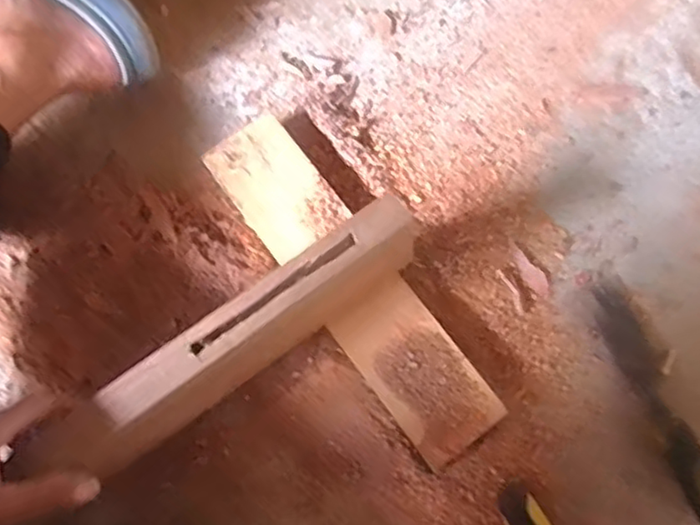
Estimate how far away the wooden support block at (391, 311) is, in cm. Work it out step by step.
Edge pixels: (236, 132), (473, 443)
Physical size ≈ 36.1 cm
Size in pixels = √((473 − 236)² + (443 − 132)²) = 391 px
Focal length ≈ 650 px
Distance = focal length × physical size / size in pixels = 650 × 36.1 / 391 = 60.0 cm
